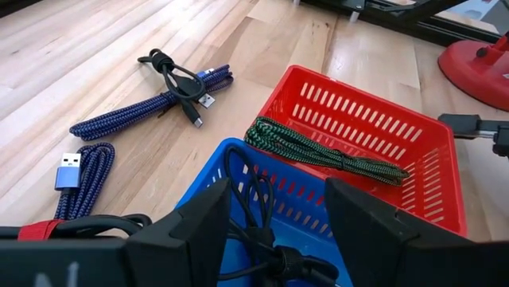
Input: Work out how far left or right the blue basket located at (x=303, y=232) is from the claw.
(A) 2.7 cm to the left (B) 2.7 cm to the right
Output: B
Input: Ignoring left-right and up-down, how far ahead of the fingers along the approach axis is the blue basket located at (x=303, y=232)?
(A) 7.2 cm (B) 20.5 cm (C) 12.1 cm
Output: A
Input: need to line the fingers up with the red basket located at (x=355, y=123), which way, left or right?
(A) right (B) left
Output: A
Input: In the wrist cam, what up/down offset separates the end effector's pointing axis from the blue basket located at (x=303, y=232)?
(A) 7.8 cm down (B) 7.8 cm up
Output: A
Input: How far in front of the end effector tip, along its axis, is the red basket located at (x=355, y=123)?
(A) 7.1 cm (B) 14.7 cm (C) 10.2 cm
Output: B
